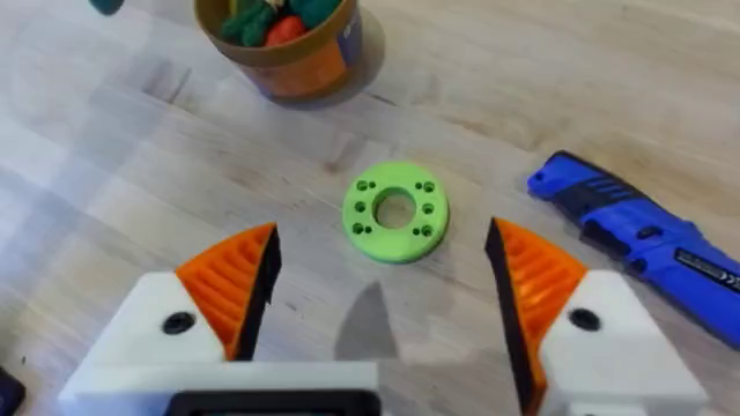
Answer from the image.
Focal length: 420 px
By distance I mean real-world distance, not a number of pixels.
the point at 454,87 ↔ the point at 4,223 distance - 19 in
distance camera to the point at 138,175 - 17 in
nearest to cam (the point at 616,234|the point at 454,87) - The point at 616,234
lens-to-point at 487,119 distance - 15 in
distance from camera to the point at 545,57 - 16 in
the point at 356,123 z-depth - 16 in
measured distance the point at 616,234 to the point at 356,123 - 9 in
the point at 4,223 observed depth - 17 in
